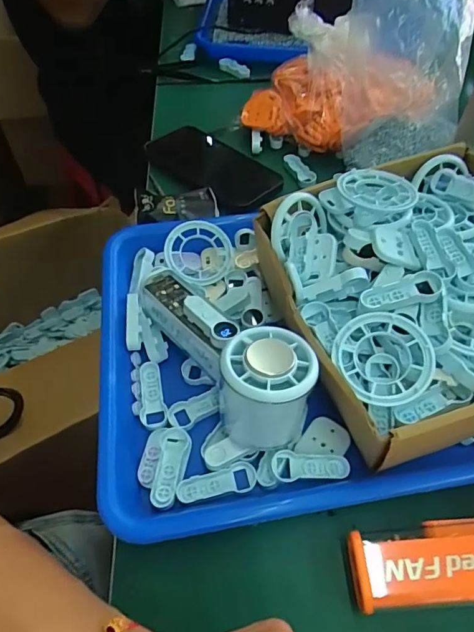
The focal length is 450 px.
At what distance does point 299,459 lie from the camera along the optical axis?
0.947 feet

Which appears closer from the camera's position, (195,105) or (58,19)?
(195,105)

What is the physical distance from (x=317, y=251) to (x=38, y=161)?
1063 mm

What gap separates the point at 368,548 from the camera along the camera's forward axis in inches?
9.75

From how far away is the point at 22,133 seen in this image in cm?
108.2

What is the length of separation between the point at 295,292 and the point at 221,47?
427 mm

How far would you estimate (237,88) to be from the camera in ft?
1.849

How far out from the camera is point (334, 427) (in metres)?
0.308

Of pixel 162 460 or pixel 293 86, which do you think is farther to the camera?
pixel 293 86

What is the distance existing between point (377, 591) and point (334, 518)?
48mm

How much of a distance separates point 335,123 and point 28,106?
823mm

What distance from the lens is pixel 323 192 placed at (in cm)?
32.7

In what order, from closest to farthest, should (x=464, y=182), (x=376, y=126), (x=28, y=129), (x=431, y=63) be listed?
(x=464, y=182)
(x=431, y=63)
(x=376, y=126)
(x=28, y=129)

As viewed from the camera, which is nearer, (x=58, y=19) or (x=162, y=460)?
(x=162, y=460)

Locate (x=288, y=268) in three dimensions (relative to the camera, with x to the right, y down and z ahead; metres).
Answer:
(0.034, -0.031, 0.297)

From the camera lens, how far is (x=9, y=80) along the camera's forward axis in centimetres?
97.0

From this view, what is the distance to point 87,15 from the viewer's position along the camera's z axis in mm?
698

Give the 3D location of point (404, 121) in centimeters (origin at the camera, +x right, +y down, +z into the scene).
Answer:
(17.1, -19.8, 45.2)

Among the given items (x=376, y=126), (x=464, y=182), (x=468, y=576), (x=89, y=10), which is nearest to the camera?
(x=468, y=576)

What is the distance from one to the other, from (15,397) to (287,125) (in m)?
0.417

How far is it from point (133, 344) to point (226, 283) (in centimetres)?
9.4

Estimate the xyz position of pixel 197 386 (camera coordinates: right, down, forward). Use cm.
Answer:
(-2.8, 5.1, 32.6)

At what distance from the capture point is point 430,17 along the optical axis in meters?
0.365
